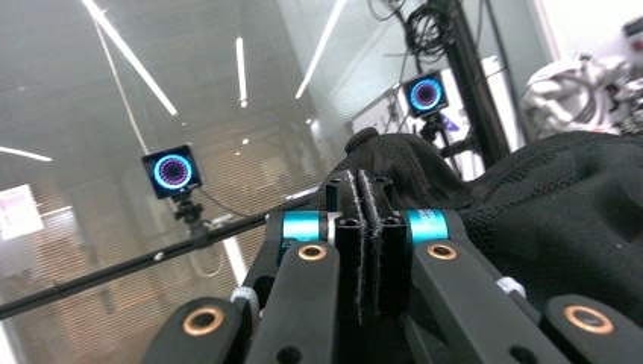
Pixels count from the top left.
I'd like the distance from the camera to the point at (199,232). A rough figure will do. Roughly 1.0 metres.
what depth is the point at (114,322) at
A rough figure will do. Roughly 2.3 metres.
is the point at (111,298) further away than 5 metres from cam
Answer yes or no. No.
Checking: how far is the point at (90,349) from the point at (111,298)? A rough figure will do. Roughly 0.4 metres.
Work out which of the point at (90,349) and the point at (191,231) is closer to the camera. The point at (191,231).
